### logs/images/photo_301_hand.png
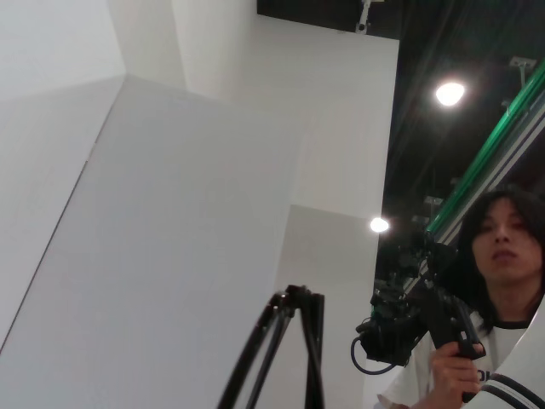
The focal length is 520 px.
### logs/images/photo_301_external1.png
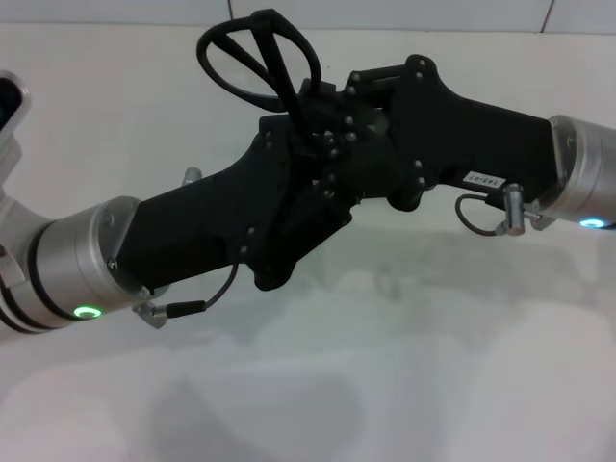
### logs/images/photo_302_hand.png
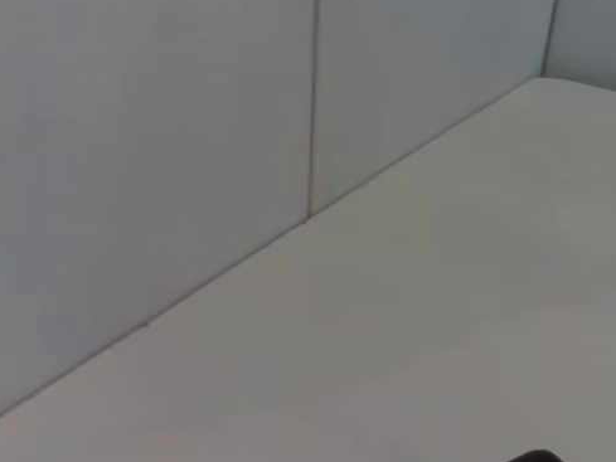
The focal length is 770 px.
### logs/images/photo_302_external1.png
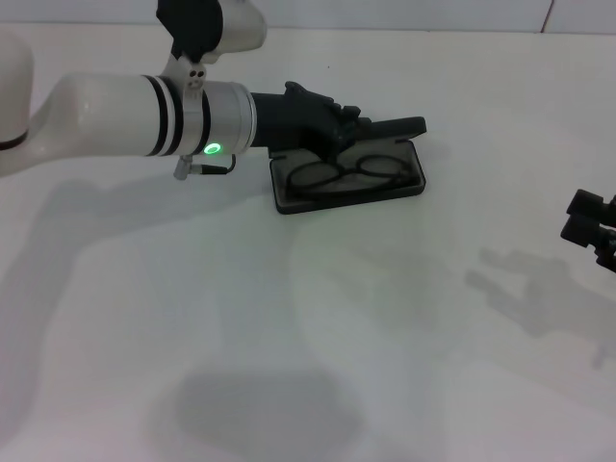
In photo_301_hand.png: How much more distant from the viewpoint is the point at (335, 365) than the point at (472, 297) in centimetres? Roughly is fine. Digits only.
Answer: 57
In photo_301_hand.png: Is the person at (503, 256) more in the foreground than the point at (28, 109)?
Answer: no
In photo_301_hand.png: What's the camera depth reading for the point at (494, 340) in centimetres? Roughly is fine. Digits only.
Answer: 102
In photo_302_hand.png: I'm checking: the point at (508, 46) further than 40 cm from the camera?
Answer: yes
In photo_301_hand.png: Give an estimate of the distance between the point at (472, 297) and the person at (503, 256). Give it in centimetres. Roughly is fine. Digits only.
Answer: 15
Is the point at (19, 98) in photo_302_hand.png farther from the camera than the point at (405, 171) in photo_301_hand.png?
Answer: no
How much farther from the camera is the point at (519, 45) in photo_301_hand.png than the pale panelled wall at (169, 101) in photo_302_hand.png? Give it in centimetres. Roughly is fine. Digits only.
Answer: 255
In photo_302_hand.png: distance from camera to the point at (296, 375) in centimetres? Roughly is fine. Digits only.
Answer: 39
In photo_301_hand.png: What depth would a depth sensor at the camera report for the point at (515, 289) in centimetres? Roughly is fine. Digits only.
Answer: 101
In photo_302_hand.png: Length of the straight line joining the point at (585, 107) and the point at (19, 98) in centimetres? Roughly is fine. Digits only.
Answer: 53
